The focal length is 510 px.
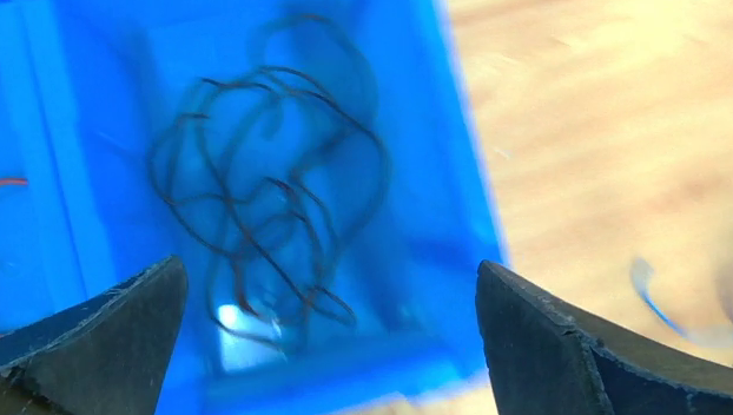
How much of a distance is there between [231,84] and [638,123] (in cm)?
25.0

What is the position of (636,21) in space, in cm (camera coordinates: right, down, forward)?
(17.0, -11.7, 33.1)

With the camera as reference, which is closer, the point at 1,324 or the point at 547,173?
the point at 1,324

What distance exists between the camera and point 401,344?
27.0 cm

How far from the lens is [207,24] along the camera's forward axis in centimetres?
27.7

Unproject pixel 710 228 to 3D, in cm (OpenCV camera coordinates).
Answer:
(21.5, 1.3, 33.2)

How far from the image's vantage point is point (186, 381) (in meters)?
0.241

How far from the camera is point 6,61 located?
170mm

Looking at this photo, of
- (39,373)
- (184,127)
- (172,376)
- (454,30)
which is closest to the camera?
(39,373)

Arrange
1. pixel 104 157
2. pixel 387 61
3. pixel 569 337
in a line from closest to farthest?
pixel 569 337 < pixel 104 157 < pixel 387 61

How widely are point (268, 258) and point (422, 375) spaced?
4.14 inches

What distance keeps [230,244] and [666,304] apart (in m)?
0.268

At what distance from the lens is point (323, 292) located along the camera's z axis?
290mm

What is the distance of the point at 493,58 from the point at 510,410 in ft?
0.795

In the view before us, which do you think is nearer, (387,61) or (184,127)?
(387,61)

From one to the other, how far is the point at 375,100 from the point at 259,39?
74mm

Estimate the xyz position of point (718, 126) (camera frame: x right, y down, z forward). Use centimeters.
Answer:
(22.3, -5.1, 33.7)

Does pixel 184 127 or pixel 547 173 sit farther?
pixel 547 173

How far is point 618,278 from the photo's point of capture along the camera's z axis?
1.054 feet

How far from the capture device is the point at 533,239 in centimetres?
31.4

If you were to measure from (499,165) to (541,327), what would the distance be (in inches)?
8.56

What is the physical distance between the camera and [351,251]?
29.3cm

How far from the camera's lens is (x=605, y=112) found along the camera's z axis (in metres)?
0.325
